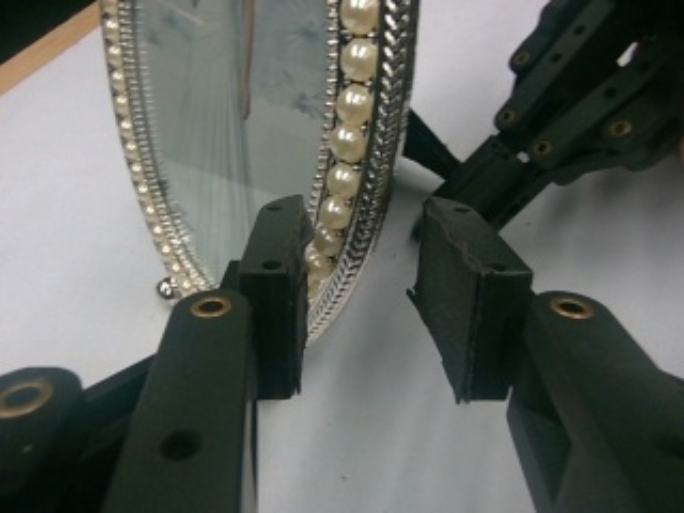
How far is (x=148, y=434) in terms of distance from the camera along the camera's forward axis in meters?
0.053

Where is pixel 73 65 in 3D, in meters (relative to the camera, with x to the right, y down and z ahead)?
(-0.206, -0.147, 0.349)

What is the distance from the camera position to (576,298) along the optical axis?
0.079 m

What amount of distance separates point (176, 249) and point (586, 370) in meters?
0.152

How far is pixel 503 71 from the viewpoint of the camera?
0.865ft

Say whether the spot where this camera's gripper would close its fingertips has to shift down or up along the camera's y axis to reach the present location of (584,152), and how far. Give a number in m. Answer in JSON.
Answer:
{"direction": "up", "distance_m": 0.028}

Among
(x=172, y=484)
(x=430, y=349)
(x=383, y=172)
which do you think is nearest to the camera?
(x=172, y=484)

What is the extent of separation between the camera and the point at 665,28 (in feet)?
0.464

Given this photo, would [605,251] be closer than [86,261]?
Yes

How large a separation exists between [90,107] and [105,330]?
0.189 metres

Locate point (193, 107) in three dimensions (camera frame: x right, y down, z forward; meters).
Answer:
(-0.053, -0.053, 0.164)

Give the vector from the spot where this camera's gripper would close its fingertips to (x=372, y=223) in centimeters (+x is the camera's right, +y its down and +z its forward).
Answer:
(0.5, -0.3, 0.4)

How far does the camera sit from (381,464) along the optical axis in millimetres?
140

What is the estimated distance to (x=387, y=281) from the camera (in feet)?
0.599

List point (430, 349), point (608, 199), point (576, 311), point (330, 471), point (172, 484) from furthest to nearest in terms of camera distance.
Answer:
point (608, 199), point (430, 349), point (330, 471), point (576, 311), point (172, 484)

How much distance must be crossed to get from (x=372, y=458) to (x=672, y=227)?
14.4cm

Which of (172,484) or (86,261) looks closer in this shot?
(172,484)

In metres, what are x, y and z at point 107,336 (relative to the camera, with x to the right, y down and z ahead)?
(-0.094, 0.032, 0.183)

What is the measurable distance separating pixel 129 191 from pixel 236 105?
11.8cm

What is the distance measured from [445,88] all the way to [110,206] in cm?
19.1

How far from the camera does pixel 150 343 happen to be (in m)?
0.179

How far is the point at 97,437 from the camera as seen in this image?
0.065m

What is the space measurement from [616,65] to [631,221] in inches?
2.44

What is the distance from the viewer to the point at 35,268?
213mm

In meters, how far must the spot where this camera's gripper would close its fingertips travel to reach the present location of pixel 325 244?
0.011

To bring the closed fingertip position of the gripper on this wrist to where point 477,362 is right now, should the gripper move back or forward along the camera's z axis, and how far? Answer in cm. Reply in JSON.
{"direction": "back", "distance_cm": 2.3}
